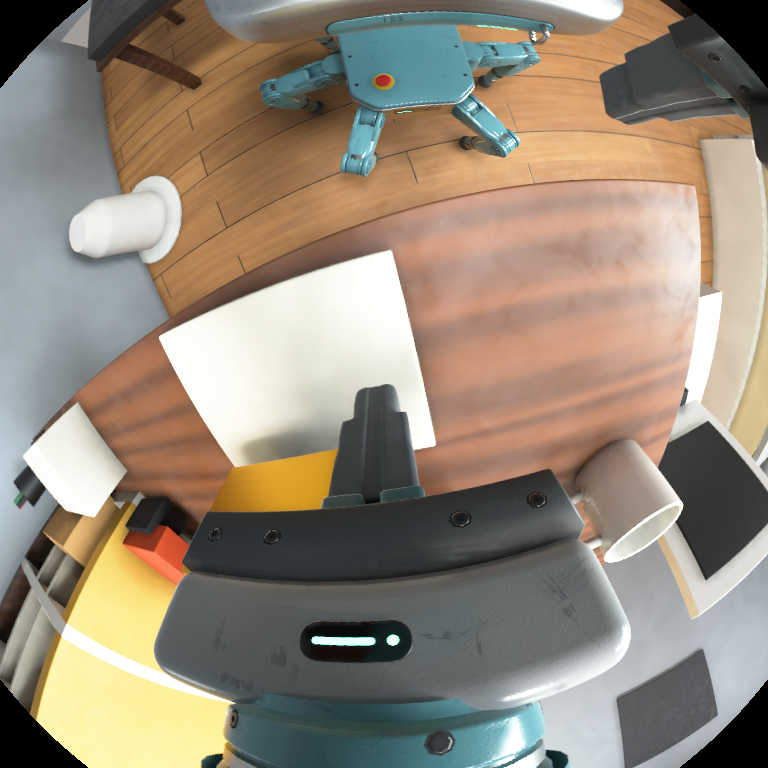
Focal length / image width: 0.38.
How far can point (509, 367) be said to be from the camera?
0.610 ft

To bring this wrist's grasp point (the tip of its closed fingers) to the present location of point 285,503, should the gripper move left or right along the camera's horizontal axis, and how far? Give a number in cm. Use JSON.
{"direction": "left", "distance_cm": 5.0}

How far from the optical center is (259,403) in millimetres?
197

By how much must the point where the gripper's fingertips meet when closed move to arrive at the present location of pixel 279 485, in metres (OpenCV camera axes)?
(-0.058, 0.045, 0.000)

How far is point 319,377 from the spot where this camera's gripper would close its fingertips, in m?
0.053

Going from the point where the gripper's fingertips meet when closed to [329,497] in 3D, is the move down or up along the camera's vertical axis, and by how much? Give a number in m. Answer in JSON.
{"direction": "down", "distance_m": 0.020}

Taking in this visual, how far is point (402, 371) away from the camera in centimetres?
18.0

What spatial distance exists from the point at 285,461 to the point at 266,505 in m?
0.035

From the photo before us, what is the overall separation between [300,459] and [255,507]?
0.133 ft

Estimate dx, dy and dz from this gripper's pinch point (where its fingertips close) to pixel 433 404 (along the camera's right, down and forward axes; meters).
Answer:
(0.037, 0.001, 0.050)

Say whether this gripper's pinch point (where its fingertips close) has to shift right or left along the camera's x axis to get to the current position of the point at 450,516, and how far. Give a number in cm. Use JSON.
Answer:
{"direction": "right", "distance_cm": 1.6}

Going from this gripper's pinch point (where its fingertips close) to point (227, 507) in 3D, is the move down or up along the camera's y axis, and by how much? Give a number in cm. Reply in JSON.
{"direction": "down", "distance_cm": 6.1}

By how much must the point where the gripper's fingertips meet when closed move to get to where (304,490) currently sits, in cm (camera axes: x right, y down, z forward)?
(-4.0, 4.3, -0.9)

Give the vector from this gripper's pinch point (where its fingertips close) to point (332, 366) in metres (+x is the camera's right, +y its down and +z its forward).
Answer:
(-0.030, -0.024, 0.027)

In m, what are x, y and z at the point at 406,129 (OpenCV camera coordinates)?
(0.067, -0.753, 0.632)

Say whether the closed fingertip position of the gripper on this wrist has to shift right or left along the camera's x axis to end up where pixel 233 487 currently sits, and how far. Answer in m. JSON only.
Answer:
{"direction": "left", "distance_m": 0.095}

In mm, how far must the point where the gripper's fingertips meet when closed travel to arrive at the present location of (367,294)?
63

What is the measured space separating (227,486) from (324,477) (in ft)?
0.247

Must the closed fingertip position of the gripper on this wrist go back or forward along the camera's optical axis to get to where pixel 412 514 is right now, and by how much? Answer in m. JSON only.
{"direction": "back", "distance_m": 0.093}

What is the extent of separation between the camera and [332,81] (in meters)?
0.416
